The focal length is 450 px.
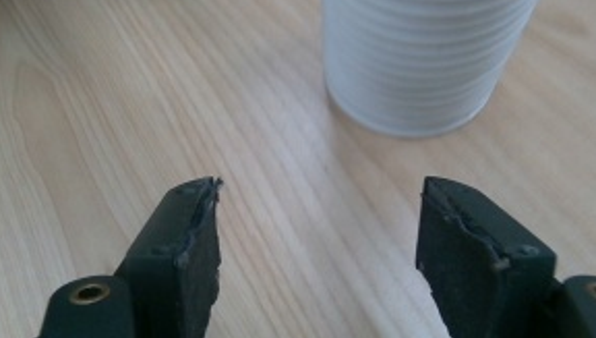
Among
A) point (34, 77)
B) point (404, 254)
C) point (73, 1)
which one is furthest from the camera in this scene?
point (73, 1)

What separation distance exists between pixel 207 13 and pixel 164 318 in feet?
0.62

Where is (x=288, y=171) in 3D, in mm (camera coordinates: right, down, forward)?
(-4, 1, 183)

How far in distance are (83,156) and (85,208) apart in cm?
2.6

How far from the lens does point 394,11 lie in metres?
0.13

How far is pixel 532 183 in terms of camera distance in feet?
0.56

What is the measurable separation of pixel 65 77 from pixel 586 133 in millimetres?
232

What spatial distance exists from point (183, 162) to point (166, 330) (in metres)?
0.13

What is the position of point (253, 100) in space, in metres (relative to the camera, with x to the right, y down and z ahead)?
(-0.020, -0.030, 0.201)

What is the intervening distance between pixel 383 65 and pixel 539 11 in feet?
0.34

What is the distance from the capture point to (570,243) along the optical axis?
0.16 meters

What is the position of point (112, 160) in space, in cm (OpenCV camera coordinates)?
(-8.1, -0.4, 19.4)

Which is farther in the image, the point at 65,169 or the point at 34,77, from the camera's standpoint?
the point at 34,77

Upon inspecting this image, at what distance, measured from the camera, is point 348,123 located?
0.627ft

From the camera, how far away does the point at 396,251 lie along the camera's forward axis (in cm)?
16.4

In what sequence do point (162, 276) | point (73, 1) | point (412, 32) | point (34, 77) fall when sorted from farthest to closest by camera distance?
point (73, 1)
point (34, 77)
point (412, 32)
point (162, 276)

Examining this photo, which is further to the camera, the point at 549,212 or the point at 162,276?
the point at 549,212

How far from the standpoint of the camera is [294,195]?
0.18 metres

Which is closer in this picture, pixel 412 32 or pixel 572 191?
pixel 412 32

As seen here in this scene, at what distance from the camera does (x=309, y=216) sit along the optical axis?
0.569 feet

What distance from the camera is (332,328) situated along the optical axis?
154mm

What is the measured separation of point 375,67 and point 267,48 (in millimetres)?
75

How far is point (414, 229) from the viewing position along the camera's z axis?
16.8 cm
